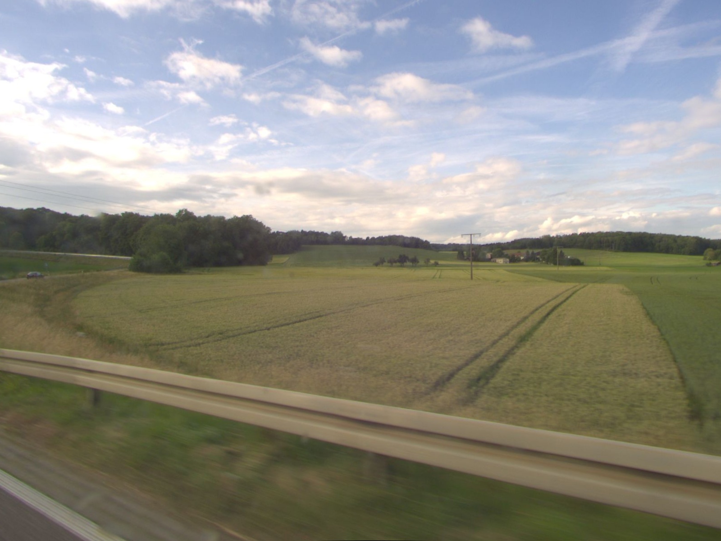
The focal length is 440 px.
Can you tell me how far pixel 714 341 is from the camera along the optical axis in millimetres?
30508

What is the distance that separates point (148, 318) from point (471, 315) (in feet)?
110

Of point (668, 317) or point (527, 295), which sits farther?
point (527, 295)

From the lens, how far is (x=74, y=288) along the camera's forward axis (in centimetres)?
7785

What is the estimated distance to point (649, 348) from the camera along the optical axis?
99.1ft

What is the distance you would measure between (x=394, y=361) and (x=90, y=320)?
3201cm

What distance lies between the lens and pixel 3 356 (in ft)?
22.5

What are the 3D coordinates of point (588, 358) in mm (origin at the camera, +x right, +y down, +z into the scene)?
(14054, 5203, 26815)

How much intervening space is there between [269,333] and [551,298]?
46.4m

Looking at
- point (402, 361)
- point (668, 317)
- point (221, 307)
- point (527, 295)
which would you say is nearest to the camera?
point (402, 361)

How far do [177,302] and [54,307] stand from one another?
46.9 feet

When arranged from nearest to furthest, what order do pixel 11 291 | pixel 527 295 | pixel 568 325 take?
1. pixel 568 325
2. pixel 11 291
3. pixel 527 295

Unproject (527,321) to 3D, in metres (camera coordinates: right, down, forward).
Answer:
(16.14, 4.72, 42.37)

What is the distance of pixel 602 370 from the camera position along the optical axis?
24075 millimetres

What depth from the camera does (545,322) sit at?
41904 millimetres

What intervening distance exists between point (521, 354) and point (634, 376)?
22.0ft

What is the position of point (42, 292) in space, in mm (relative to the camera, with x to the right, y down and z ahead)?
(-47027, 3106, 66426)

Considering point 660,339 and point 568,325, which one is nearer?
point 660,339

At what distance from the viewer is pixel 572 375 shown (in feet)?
76.8

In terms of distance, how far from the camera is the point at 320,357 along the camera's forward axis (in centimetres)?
2825

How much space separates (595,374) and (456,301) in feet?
126

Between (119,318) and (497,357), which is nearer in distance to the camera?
(497,357)

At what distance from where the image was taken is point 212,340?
3451 centimetres
